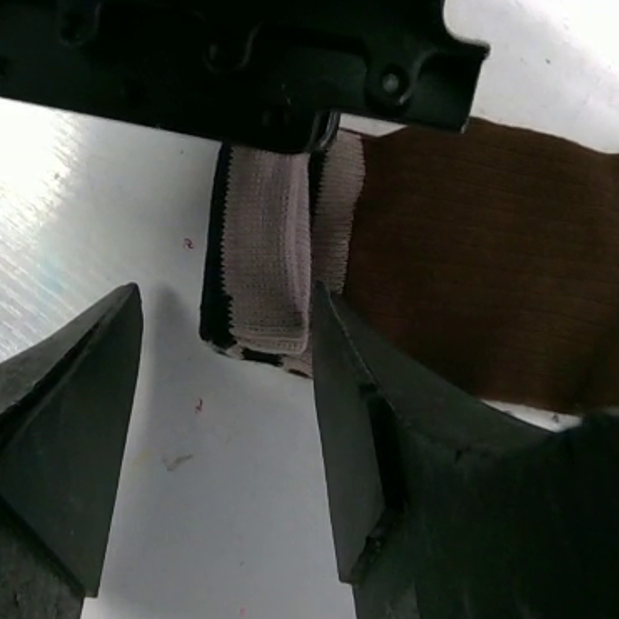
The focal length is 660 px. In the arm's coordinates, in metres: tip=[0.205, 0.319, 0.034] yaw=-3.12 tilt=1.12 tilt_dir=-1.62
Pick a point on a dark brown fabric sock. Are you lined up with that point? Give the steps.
Dark brown fabric sock: pixel (558, 276)
Going straight down, the gripper lands at: (222, 306)
Error right in the image ≈ 0.098 m
Error up in the image ≈ 0.013 m
Image right, in the arm's axes = (cos(yaw), sin(yaw)) = (cos(-3.12), sin(-3.12)) = (-1.000, -0.022)
Image up, in the arm's axes = (-sin(yaw), cos(yaw)) = (0.022, -1.000)
Move = error right × image right + error up × image up = 0.098 × (-1.000, -0.022) + 0.013 × (0.022, -1.000) = (-0.098, -0.015) m
Goal = tip + move = (0.205, 0.319) + (-0.098, -0.015) = (0.107, 0.304) m
Distance to move = √((-0.098)² + (-0.015)²) = 0.099 m
Lined up (within 0.02 m)? 0.099 ≥ 0.02, so no
